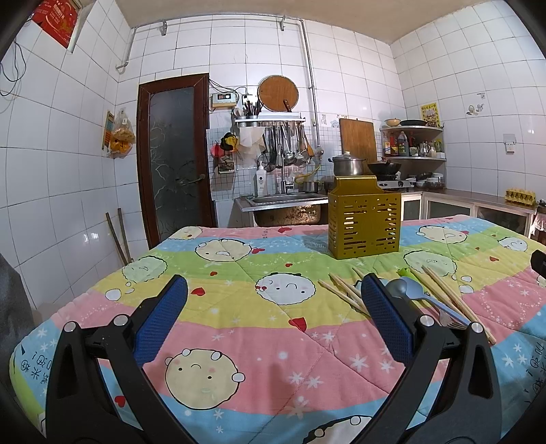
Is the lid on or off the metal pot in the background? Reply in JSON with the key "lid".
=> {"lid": "on"}
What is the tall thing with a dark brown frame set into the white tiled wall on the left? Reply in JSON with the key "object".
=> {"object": "door"}
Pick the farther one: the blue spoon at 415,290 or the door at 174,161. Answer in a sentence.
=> The door is the more distant one.
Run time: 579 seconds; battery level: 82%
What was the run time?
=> 579 seconds
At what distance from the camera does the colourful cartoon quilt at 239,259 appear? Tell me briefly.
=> 0.44 meters from the camera.
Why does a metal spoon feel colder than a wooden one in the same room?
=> Metal conducts heat away from your hand faster than wood does.
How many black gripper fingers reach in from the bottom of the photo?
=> There are two black gripper fingers.
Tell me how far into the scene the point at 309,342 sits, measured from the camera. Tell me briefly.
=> Roughly 0.20 meters from the viewpoint.
